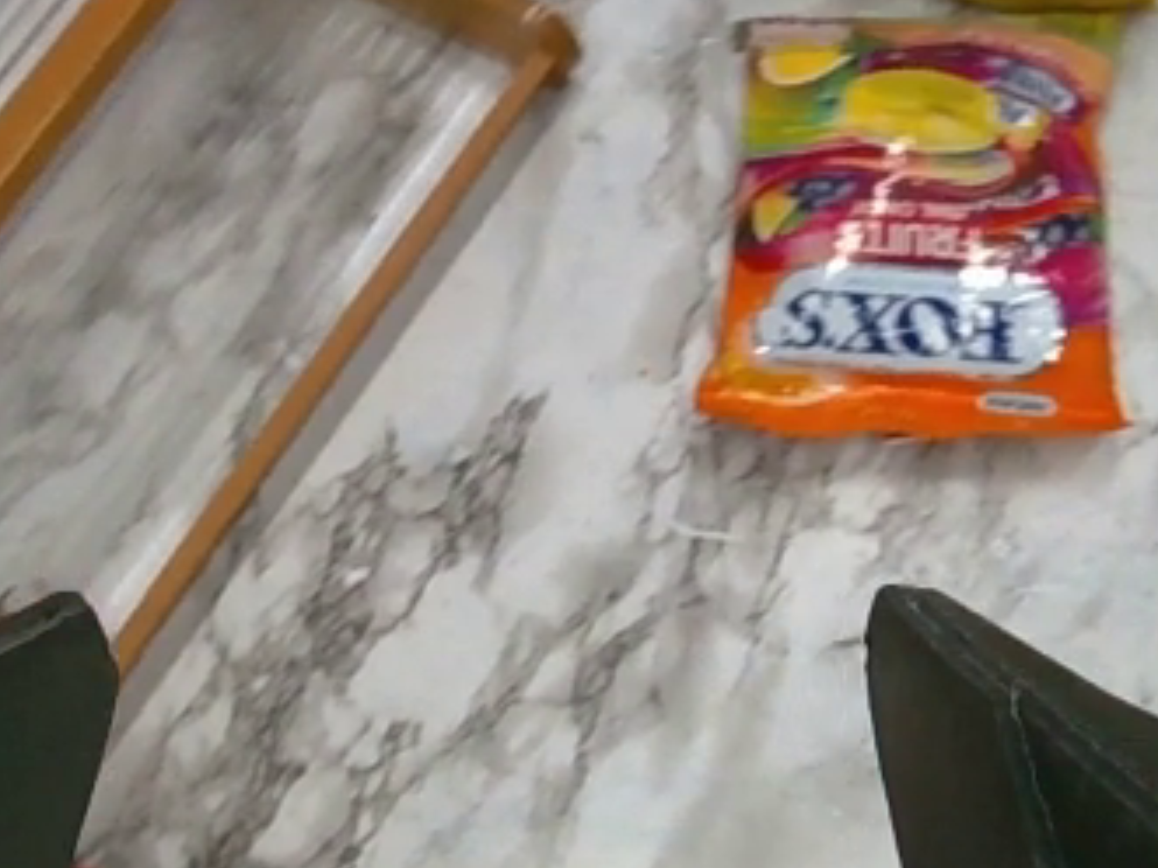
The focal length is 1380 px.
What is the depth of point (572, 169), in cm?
51.4
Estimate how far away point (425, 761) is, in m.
0.453
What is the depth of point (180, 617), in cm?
48.6
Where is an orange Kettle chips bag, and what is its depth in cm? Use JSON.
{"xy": [914, 288], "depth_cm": 44.1}
